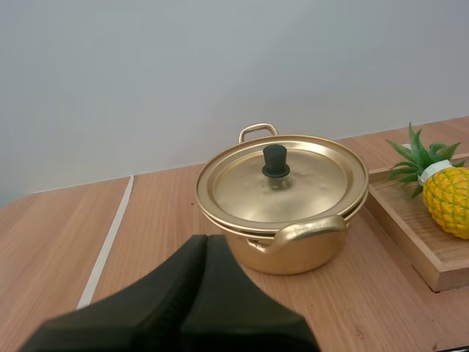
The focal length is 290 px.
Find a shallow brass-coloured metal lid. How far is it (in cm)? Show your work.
Pixel: (326, 181)
Endpoints: (198, 202), (361, 161)
Apparent span = sqrt((361 - 198)**2 + (202 - 161)**2) = 168 px
Physical span ~ 16.8 cm
Distance from the camera = focal length * physical span / apparent span = 290 * 16.8 / 168 = 29.0 cm
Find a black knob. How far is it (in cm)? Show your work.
Pixel: (275, 169)
Endpoints: (275, 144), (275, 177)
Apparent span = 177 - 144 = 33 px
Physical span ~ 3.2 cm
Distance from the camera = focal length * physical span / apparent span = 290 * 3.2 / 33 = 28.1 cm
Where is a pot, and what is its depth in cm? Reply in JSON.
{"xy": [283, 196], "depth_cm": 25.6}
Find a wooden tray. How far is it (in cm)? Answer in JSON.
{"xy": [438, 254], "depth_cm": 25.7}
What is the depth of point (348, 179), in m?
0.271
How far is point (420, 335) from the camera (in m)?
0.210
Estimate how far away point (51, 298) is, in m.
0.289
